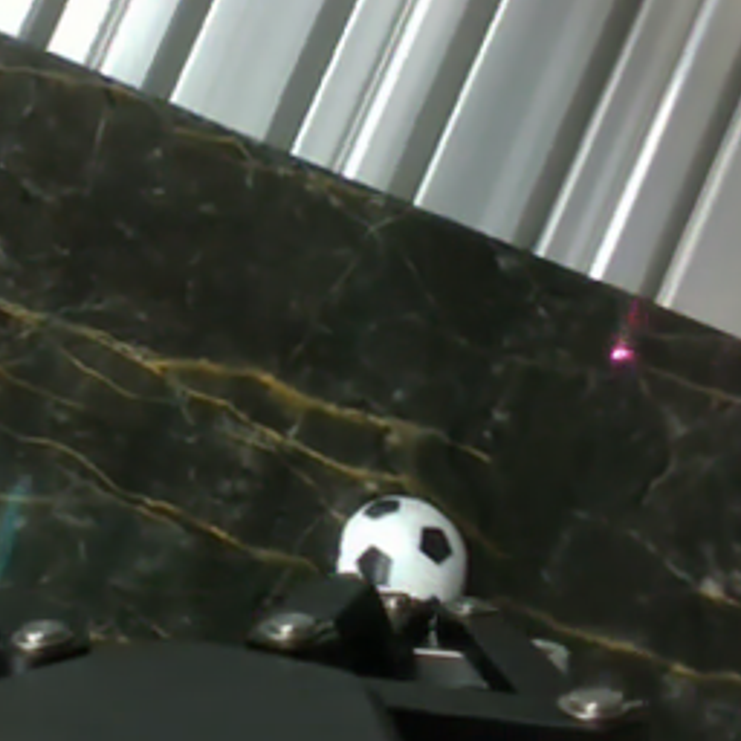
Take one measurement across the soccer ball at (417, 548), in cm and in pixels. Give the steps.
Actual span ≈ 3.3 cm
Edges: (343, 530), (464, 560)
Span in the image = √((464 − 343)² + (560 − 530)²) = 125 px
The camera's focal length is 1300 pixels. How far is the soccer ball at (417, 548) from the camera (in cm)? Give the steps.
Distance from the camera = focal length × actual span ÷ span in the image = 1300 × 3.3 ÷ 125 = 34.3 cm
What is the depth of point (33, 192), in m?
0.39
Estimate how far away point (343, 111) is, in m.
0.39
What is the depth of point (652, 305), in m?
0.39
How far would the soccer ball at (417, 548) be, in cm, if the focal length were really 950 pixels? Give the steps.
Distance from the camera = focal length × actual span ÷ span in the image = 950 × 3.3 ÷ 125 = 25.1 cm
